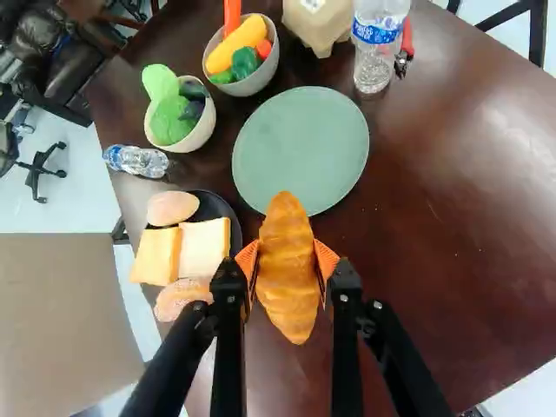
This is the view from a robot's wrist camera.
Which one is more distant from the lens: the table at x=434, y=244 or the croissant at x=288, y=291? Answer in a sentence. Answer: Of the table at x=434, y=244 and the croissant at x=288, y=291, the more remote from the camera is the table.
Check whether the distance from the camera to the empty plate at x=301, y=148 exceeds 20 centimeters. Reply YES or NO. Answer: YES.
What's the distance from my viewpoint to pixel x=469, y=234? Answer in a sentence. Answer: The photo places pixel x=469, y=234 at a depth of 27.9 centimeters.
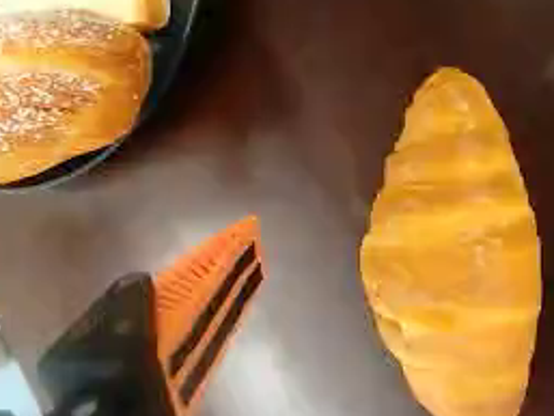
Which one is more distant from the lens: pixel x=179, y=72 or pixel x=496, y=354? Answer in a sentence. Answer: Of pixel x=179, y=72 and pixel x=496, y=354, the more remote from the camera is pixel x=179, y=72.
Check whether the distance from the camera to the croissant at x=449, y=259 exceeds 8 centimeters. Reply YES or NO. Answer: YES.
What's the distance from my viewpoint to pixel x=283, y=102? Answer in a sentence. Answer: The photo places pixel x=283, y=102 at a depth of 24.1 centimeters.
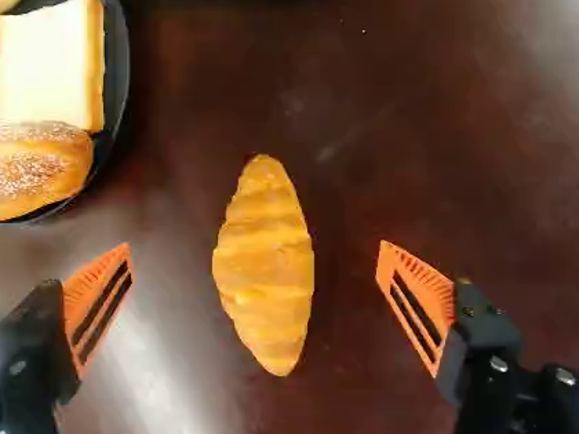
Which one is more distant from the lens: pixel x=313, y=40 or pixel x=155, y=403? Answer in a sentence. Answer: Of pixel x=313, y=40 and pixel x=155, y=403, the more remote from the camera is pixel x=155, y=403.
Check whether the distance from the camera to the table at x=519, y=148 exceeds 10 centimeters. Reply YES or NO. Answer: YES.
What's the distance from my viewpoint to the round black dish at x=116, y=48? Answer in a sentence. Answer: The photo places the round black dish at x=116, y=48 at a depth of 24.2 centimeters.
